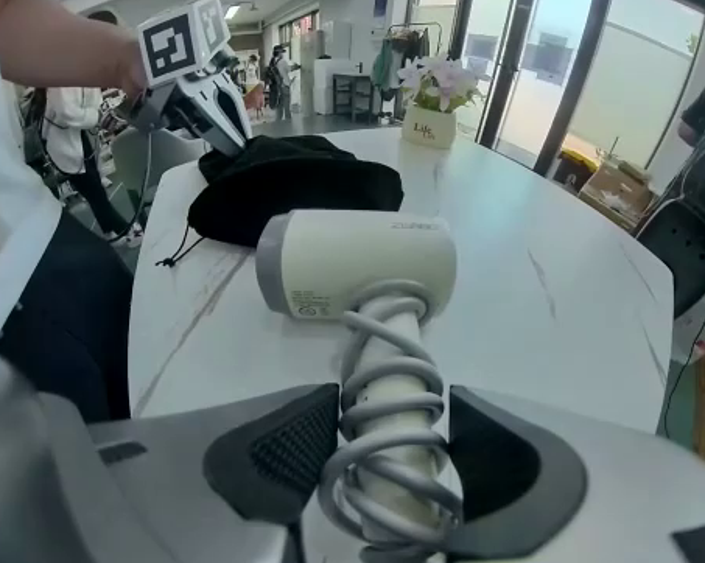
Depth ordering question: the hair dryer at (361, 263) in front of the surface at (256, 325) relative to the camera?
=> yes
